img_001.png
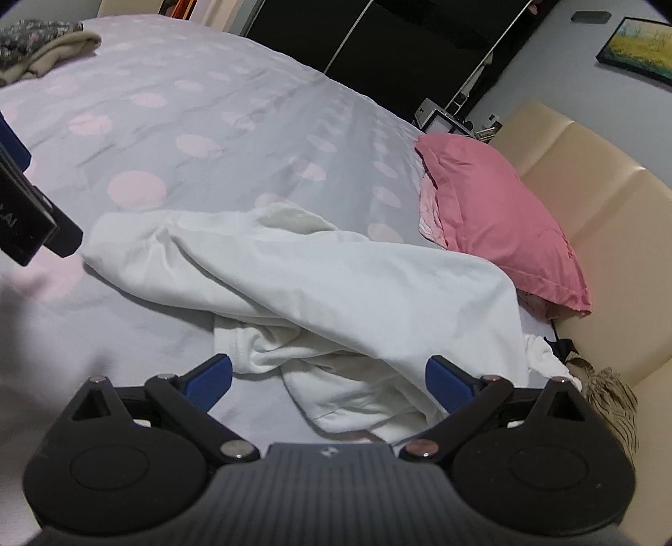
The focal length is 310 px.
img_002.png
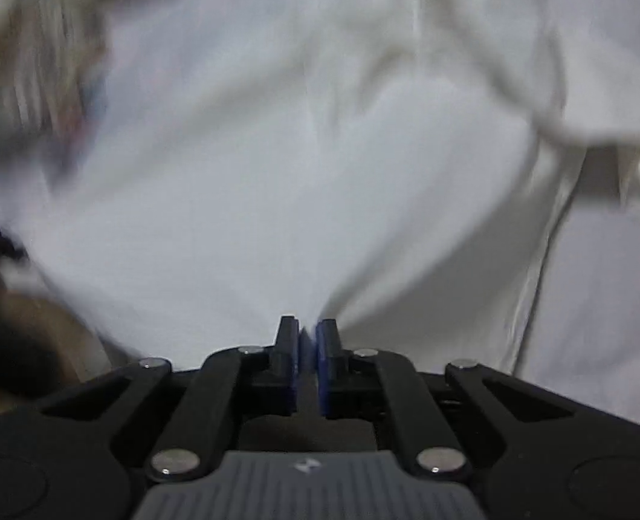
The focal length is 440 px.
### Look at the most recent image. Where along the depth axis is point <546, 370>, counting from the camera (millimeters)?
303

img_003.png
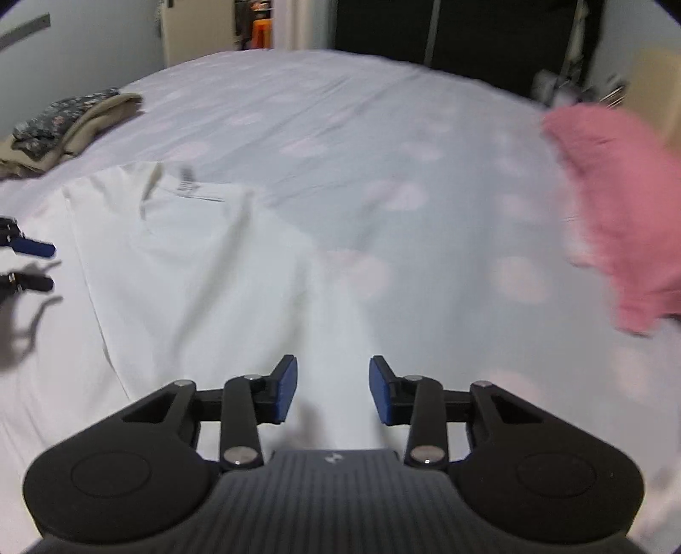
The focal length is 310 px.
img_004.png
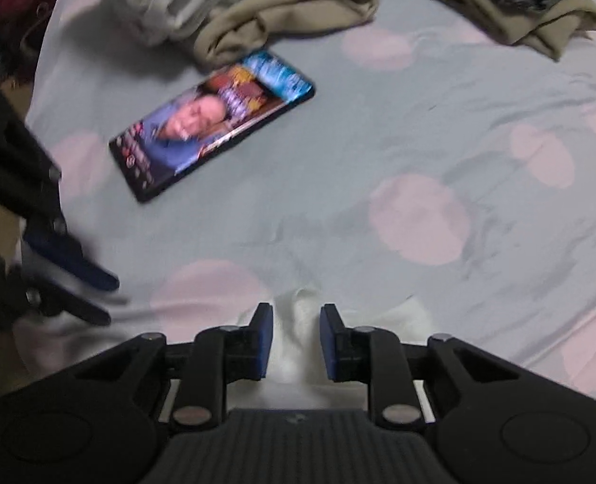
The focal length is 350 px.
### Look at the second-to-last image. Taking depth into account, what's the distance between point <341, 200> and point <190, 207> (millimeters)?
174

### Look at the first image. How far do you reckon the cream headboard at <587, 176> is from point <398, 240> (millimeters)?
797

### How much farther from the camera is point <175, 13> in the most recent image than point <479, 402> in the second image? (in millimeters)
163

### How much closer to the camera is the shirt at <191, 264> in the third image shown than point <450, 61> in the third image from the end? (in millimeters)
153

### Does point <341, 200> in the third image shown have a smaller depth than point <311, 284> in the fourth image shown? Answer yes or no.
No

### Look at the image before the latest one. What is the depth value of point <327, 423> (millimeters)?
193

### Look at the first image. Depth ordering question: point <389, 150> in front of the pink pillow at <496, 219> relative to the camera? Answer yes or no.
No

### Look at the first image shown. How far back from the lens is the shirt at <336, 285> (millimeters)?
265

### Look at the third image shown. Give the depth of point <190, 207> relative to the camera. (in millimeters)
330

